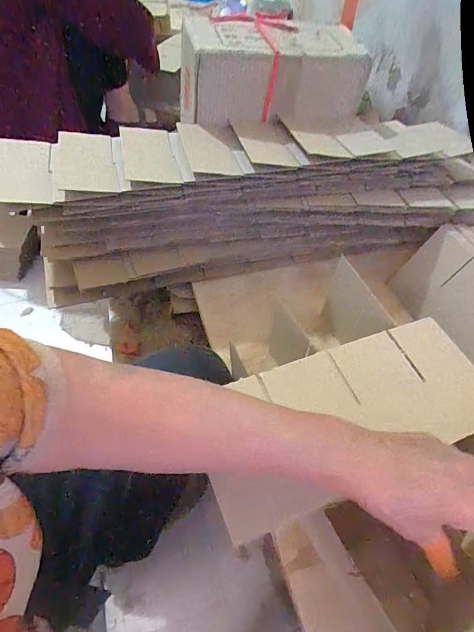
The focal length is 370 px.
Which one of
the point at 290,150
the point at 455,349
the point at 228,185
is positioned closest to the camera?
the point at 455,349

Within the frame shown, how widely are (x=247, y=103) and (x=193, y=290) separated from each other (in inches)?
11.99

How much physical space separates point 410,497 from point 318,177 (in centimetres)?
43.1

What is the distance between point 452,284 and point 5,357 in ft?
1.937

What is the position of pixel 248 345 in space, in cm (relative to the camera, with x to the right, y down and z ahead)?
(1.8, 4.4, 56.5)

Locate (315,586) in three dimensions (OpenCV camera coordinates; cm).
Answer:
(8.1, 27.9, 38.3)

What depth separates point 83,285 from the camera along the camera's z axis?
0.571 m

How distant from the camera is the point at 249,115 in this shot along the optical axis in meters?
0.585

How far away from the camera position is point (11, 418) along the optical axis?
0.204 m

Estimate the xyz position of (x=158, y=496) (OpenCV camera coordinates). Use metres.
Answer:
(-0.124, 0.288, 0.591)

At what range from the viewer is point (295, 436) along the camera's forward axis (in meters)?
0.265

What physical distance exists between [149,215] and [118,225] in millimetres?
47

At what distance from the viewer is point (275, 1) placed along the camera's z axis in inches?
58.50

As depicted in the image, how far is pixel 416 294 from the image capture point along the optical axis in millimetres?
609

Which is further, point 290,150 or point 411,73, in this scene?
point 411,73

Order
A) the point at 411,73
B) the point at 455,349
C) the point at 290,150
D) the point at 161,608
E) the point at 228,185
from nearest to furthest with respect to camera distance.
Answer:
1. the point at 455,349
2. the point at 228,185
3. the point at 290,150
4. the point at 161,608
5. the point at 411,73

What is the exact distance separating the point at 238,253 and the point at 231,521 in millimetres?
408

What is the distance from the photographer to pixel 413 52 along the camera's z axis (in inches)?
38.15

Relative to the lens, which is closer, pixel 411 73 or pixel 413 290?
pixel 413 290

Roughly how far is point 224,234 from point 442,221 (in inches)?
13.75

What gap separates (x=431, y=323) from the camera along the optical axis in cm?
43.9

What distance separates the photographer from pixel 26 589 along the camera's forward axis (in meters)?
0.252

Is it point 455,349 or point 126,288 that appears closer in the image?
point 455,349
